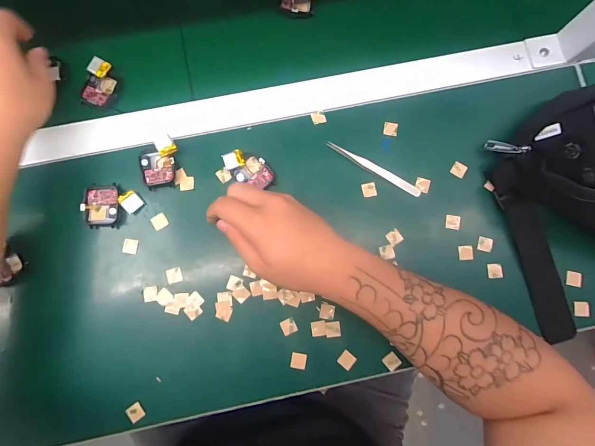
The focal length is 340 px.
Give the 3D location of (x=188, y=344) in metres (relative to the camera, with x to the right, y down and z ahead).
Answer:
(-0.115, 0.128, 0.359)

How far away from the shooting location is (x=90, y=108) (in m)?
0.389

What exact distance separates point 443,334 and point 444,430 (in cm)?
92.7

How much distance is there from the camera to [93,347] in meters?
0.372

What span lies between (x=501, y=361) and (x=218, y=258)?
0.935 feet

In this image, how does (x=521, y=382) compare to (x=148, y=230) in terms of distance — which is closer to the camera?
(x=521, y=382)

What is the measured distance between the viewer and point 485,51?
16.28 inches

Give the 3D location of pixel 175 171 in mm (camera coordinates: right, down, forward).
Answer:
(-135, -57, 378)

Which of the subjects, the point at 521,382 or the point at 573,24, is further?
the point at 573,24

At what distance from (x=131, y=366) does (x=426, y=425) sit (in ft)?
3.307

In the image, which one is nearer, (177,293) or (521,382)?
(521,382)

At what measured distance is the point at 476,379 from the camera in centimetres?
29.5

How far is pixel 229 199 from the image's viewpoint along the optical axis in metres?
0.311

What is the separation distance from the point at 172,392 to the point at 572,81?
58.0cm

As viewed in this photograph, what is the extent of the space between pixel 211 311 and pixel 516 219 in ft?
1.143

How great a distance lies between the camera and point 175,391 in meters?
0.353

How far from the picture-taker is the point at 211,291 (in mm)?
367

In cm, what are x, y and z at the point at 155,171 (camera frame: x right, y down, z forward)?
(-15.5, -5.6, 37.2)

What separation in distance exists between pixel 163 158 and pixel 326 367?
28.7 centimetres

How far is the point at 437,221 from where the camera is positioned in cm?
38.4

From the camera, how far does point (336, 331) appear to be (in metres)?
0.364
